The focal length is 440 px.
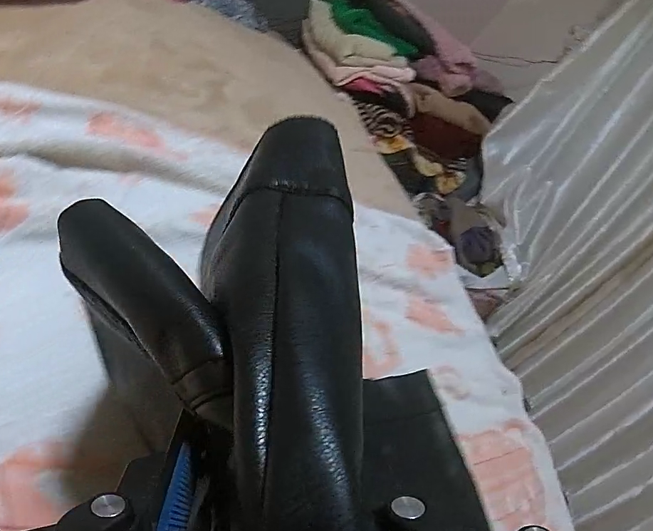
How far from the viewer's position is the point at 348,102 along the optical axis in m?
1.588

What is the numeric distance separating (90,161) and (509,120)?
1951 millimetres

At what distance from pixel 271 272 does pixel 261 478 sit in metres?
0.045

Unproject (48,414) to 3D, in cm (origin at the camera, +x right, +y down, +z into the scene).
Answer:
(-17.0, 8.9, 22.1)

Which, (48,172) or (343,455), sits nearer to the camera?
(343,455)

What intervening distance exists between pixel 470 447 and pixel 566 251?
1.492 metres

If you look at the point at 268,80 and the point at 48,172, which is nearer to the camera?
the point at 48,172

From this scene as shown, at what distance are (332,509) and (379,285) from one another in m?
0.556

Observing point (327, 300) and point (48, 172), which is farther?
point (48, 172)

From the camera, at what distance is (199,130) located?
2.011ft

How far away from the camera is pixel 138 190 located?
16.12 inches

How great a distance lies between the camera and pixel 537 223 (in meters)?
1.835

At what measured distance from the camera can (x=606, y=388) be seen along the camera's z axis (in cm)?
143.8

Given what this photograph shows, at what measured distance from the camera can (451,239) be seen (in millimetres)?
1719

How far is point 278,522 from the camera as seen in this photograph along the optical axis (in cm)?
6.5

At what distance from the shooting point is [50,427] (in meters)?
0.216

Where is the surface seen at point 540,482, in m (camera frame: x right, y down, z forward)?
(0.360, 0.328, 0.587)
